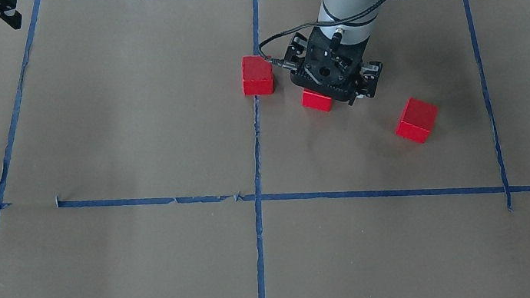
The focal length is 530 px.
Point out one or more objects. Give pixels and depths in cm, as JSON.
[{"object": "torn horizontal blue tape", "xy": [116, 202], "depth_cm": 82.0}, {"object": "wrinkled vertical blue tape", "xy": [468, 18], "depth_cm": 99.7}, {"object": "centre vertical blue tape", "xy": [262, 296], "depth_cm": 77.6}]
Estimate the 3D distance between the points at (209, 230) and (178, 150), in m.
0.142
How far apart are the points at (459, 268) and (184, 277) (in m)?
0.413
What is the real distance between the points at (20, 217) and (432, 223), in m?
0.634
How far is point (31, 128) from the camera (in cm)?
86.5
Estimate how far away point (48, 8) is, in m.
0.962
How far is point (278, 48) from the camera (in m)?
0.949
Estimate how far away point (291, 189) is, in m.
0.843
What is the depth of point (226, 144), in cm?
87.2
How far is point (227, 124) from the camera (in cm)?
88.4
